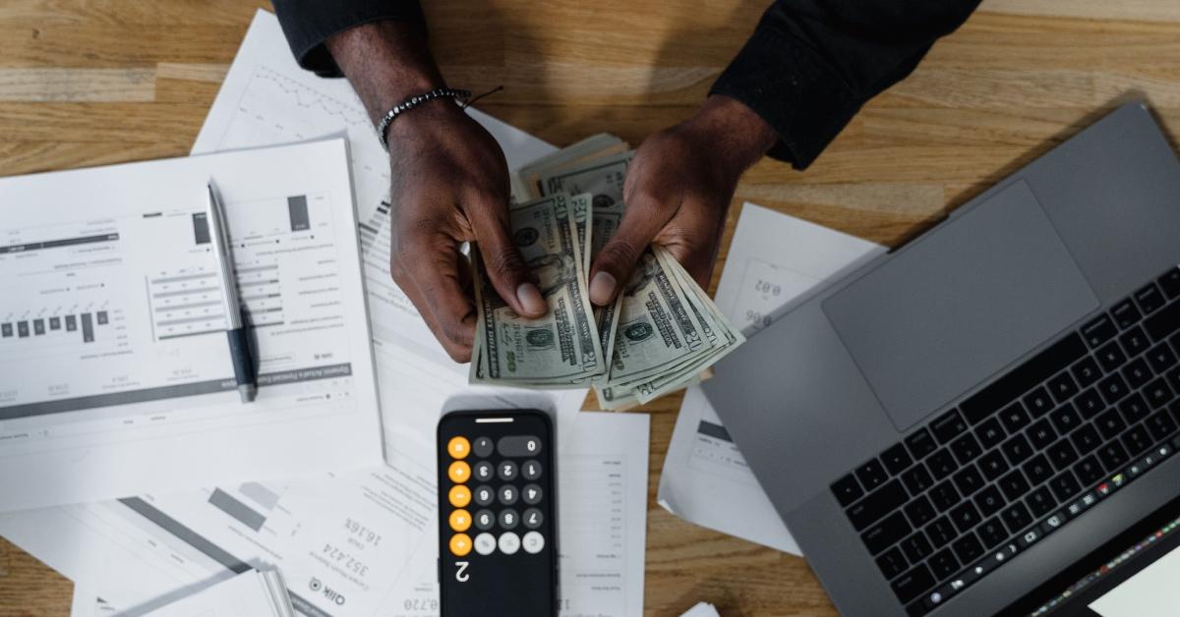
From where the picture was taken, the printed document at (750,307) is about 754 mm away.
The image puts the black beaded bracelet at (414,104) at a depth of 699 mm.
From the lens, point (1117,130) is about 746 mm away.
From the lens, the black ballpoint pen at (232,302) is about 734 mm away.
From where the picture was taken, point (423,257) is about 664 mm away.
From the lens, the black keyboard key at (1025,376) is about 728 mm away.
The z-distance from the camera to point (318,124) is 755 mm.
Point (1130,139) appears at a camera distance of 746 mm.
